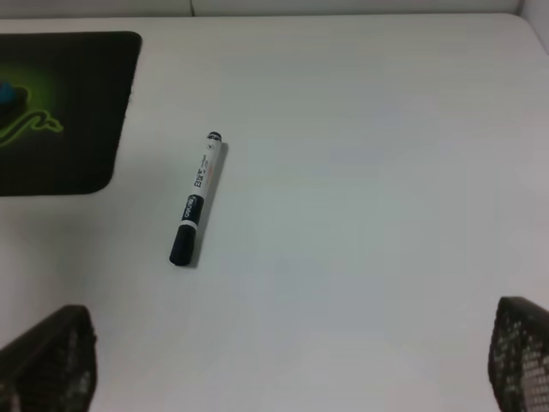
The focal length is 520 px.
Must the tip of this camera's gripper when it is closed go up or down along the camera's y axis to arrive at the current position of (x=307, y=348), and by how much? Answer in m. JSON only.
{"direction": "down", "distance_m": 0.070}

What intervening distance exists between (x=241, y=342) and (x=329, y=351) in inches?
2.52

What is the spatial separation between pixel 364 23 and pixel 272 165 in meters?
0.247

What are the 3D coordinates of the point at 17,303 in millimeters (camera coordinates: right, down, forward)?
(-195, 72, 399)

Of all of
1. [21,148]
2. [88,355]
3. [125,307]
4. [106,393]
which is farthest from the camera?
[21,148]

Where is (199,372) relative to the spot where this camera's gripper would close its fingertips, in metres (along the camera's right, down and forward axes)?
(-0.056, 0.084, 0.244)

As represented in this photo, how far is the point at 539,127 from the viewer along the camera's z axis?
504mm

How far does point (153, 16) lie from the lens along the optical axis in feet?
2.069

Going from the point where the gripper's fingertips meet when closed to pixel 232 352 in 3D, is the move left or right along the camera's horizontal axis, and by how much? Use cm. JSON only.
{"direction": "left", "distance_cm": 3.3}

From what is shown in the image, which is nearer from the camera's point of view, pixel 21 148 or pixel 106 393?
pixel 106 393

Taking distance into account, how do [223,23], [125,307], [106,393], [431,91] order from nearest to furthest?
1. [106,393]
2. [125,307]
3. [431,91]
4. [223,23]

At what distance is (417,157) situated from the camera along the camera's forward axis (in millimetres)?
483

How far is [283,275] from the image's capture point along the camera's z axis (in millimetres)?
409

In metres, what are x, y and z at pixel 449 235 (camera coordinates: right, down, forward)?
(0.147, 0.022, 0.430)

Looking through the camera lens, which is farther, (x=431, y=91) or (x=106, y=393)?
(x=431, y=91)

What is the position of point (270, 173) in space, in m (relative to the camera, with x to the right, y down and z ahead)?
(-0.002, -0.033, 0.474)

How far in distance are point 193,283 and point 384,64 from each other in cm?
32.6

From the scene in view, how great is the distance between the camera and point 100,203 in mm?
457

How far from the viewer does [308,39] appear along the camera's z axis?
23.52 inches

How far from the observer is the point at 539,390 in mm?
102

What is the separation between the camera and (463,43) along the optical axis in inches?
23.15

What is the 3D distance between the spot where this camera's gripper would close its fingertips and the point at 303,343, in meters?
0.265

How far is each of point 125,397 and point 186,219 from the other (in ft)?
0.471

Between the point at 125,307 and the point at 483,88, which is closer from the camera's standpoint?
the point at 125,307

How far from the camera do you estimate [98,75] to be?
21.88 inches

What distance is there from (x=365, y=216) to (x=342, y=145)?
0.086 meters

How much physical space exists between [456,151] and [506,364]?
402 millimetres
